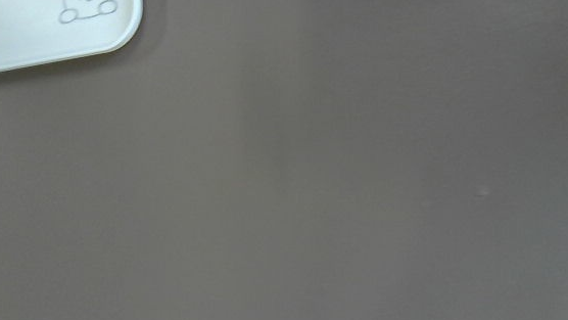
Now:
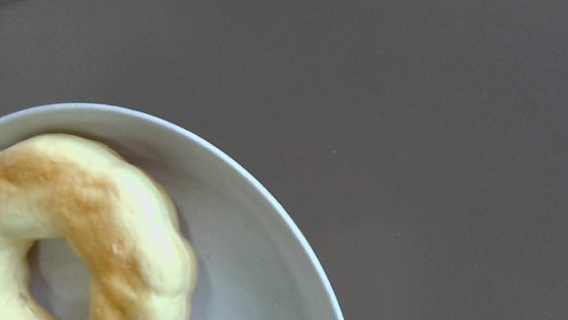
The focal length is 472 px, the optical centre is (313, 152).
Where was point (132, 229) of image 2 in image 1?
out of view
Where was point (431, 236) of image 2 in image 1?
out of view
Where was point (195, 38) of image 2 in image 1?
[9, 196]
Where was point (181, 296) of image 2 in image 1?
out of view
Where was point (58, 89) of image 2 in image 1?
out of view
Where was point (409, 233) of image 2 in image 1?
out of view
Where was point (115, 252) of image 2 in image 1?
out of view
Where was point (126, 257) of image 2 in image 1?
out of view
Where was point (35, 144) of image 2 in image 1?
out of view
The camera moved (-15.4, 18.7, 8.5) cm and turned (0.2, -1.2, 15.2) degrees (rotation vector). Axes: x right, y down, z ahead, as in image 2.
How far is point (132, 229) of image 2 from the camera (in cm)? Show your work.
Same point in image 1: out of view, so can't triangulate
Depth by eye ~ 16.9 cm
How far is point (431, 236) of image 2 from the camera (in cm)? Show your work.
Same point in image 1: out of view, so can't triangulate
Depth by eye ~ 27.8 cm
